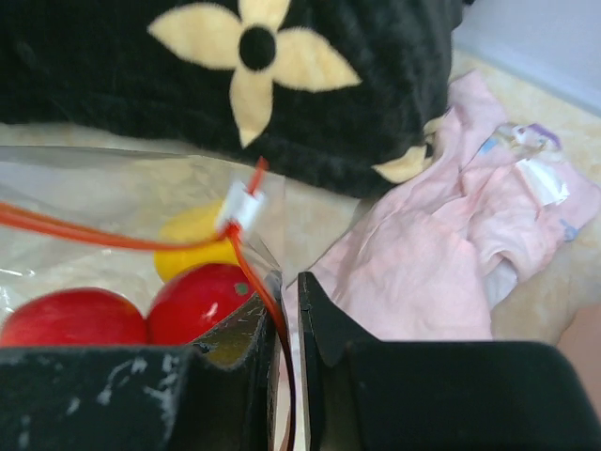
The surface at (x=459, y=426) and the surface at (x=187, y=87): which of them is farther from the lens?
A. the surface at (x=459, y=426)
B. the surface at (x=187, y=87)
B. the surface at (x=187, y=87)
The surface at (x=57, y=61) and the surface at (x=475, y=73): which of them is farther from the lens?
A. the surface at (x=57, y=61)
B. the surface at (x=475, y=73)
B. the surface at (x=475, y=73)
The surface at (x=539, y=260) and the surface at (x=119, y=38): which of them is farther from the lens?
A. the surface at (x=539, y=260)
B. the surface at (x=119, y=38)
A. the surface at (x=539, y=260)
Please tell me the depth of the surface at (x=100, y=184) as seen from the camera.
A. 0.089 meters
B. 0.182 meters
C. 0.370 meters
C. 0.370 meters
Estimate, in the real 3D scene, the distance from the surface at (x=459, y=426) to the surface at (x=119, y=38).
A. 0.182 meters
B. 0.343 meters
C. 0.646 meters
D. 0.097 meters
B. 0.343 meters
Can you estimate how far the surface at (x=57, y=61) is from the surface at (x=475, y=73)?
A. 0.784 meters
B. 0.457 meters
B. 0.457 meters
